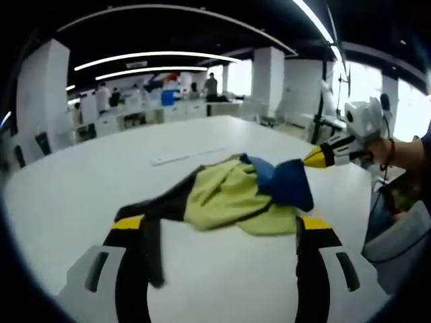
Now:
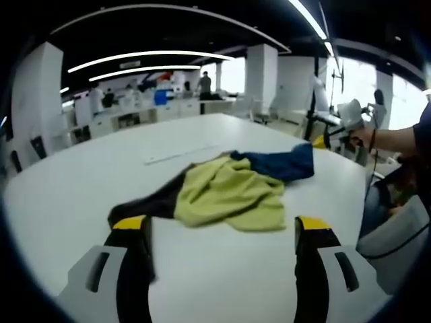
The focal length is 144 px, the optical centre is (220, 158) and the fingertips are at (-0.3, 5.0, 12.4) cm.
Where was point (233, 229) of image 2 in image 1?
[244, 232]
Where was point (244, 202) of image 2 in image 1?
[255, 205]
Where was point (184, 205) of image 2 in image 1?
[194, 208]
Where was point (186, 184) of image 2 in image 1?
[196, 186]
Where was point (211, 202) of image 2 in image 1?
[222, 205]
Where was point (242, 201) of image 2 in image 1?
[253, 205]
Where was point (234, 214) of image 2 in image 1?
[245, 217]
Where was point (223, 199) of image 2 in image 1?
[234, 202]
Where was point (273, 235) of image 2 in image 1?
[283, 239]
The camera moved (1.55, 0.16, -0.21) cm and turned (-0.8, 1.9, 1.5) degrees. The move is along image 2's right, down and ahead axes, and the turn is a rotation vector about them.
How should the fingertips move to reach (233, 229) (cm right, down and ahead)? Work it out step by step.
Same point in image 1: (244, 232)
Lens distortion: small
With the camera's turn undone = (244, 232) rotated by (0.8, -1.9, -1.5) degrees = (241, 229)
Shift in x = 241 - 233 = 8 px, too small to triangulate
Depth ≈ 24.1 cm
Right of the camera ≈ 2.3 cm
Down from the camera ≈ 13.0 cm
Offset = (right, down, depth) - fingertips = (2.3, 13.0, 24.1) - (-0.3, 5.0, 12.4) = (2.6, 8.0, 11.7) cm
Between the fingers? no
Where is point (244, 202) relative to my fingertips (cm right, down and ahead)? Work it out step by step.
Same point in image 1: (255, 205)
Lens distortion: small
With the camera's turn undone = (255, 205) rotated by (0.8, -1.9, -1.5) degrees = (251, 202)
Shift in x = 251 - 244 = 7 px, too small to triangulate
Depth ≈ 28.8 cm
Right of the camera ≈ 4.9 cm
Down from the camera ≈ 9.2 cm
Offset = (right, down, depth) - fingertips = (4.9, 9.2, 28.8) - (-0.3, 5.0, 12.4) = (5.2, 4.2, 16.4) cm
Between the fingers? no
